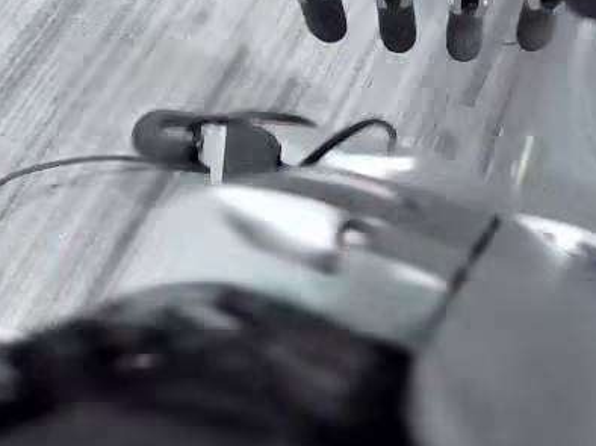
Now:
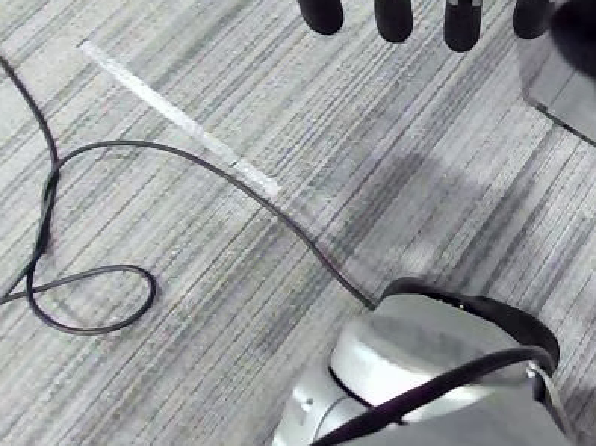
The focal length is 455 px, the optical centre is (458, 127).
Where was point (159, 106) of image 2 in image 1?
hidden
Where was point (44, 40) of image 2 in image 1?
out of view
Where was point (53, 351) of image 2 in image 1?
out of view
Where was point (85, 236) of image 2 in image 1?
out of view
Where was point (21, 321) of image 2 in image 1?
out of view
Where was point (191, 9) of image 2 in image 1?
[74, 232]
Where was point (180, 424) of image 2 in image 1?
out of view
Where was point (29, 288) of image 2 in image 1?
out of view
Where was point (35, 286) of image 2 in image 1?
out of view
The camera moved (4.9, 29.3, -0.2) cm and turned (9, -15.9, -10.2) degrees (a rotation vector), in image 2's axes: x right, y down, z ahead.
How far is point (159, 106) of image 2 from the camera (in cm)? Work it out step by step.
In image 1: hidden, so can't triangulate
Depth: about 55.4 cm
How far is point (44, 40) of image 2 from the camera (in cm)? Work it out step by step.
In image 1: out of view, so can't triangulate
Depth: about 57.6 cm
